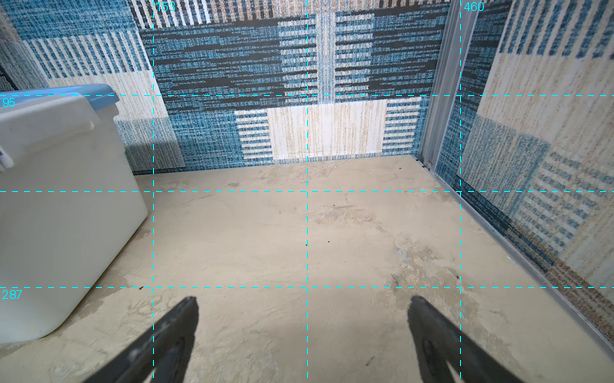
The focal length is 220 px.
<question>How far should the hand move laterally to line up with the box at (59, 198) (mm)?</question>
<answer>244 millimeters to the left.</answer>
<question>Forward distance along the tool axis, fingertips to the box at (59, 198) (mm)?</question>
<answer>131 millimeters.</answer>
